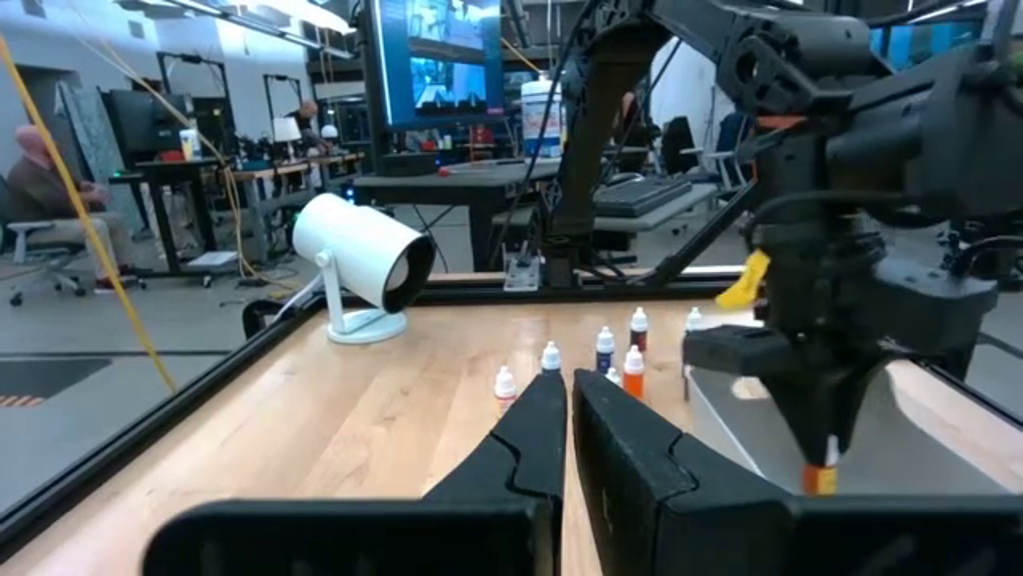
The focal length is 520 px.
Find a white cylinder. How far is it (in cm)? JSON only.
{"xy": [365, 258], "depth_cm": 58.5}
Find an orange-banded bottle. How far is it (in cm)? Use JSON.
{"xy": [819, 474], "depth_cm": 29.9}
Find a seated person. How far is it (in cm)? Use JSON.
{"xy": [35, 178], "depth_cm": 315.6}
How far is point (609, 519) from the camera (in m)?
0.080
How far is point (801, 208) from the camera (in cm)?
27.6
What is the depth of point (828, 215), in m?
0.271
